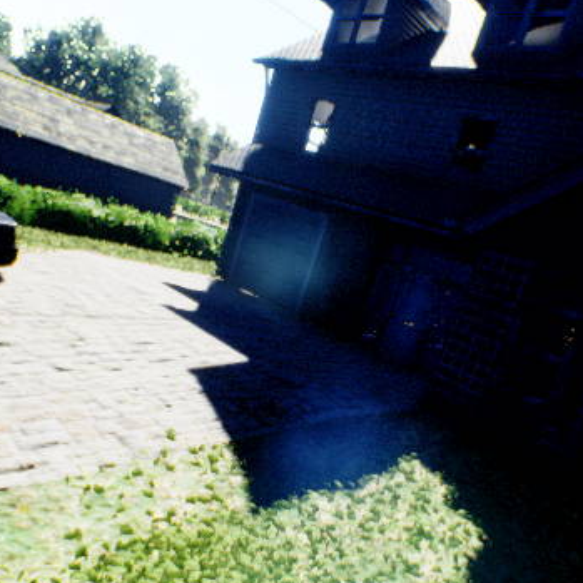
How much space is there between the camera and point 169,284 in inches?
560

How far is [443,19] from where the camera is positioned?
629 inches

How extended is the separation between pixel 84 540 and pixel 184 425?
87.3 inches

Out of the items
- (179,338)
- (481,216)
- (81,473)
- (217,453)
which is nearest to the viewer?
(81,473)

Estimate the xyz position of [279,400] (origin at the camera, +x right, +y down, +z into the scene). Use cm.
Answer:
(-18, 169, 806)

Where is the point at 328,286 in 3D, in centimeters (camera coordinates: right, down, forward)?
(103, -7, 1496)

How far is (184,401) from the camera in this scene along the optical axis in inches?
286

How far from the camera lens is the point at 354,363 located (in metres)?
11.8

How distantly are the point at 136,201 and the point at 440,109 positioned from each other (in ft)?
63.0

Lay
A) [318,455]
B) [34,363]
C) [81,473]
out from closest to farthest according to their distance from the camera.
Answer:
[81,473]
[318,455]
[34,363]

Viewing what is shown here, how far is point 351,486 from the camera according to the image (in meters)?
6.00

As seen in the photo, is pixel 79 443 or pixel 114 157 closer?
pixel 79 443

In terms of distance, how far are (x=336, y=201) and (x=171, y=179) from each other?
60.0 feet

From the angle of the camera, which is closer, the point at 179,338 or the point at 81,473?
the point at 81,473

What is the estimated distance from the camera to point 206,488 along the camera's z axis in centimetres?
556

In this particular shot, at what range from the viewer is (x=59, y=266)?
12815mm

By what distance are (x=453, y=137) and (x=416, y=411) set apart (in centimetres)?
674

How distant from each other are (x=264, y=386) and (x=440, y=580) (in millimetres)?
4199

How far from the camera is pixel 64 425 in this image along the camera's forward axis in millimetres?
5972

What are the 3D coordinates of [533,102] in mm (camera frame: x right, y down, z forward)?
(5160, -3938, 11725)

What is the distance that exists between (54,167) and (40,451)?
75.1ft

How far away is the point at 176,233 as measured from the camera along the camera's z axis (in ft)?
87.7

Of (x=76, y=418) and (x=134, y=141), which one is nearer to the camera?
(x=76, y=418)
